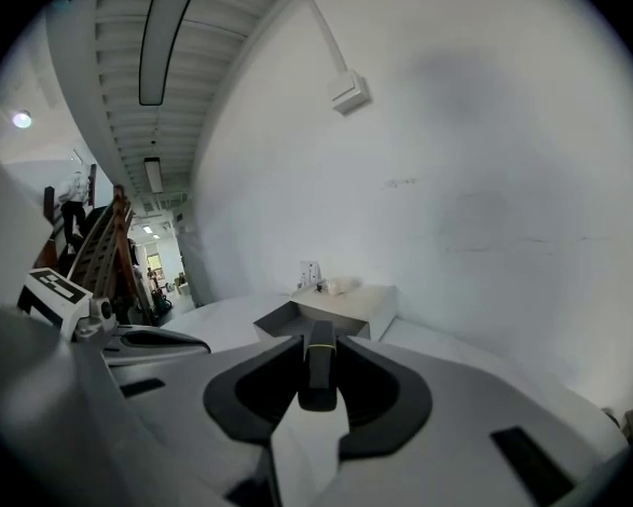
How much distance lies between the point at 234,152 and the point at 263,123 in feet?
1.24

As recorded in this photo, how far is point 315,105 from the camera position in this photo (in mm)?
393

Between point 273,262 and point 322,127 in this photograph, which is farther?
point 273,262

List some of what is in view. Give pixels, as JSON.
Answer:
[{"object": "dark tube", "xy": [318, 377]}]

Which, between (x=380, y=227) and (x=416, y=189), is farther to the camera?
(x=380, y=227)

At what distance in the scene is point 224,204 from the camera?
1115mm

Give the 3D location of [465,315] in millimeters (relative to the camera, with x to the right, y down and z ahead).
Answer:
(301, 125, 249)

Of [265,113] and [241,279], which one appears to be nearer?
[265,113]

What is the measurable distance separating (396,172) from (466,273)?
24.6 centimetres

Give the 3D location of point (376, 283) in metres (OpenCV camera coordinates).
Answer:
(0.152, 0.074, 0.391)

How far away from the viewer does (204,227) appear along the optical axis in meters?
1.89

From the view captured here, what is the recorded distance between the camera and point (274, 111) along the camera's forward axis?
1.720 ft

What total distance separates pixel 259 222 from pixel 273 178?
0.24 meters

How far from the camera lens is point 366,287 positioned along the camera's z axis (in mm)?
404

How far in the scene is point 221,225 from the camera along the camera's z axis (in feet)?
4.15

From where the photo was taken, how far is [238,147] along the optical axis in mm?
801

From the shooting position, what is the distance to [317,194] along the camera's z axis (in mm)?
471

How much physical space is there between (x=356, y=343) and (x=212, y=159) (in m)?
1.73
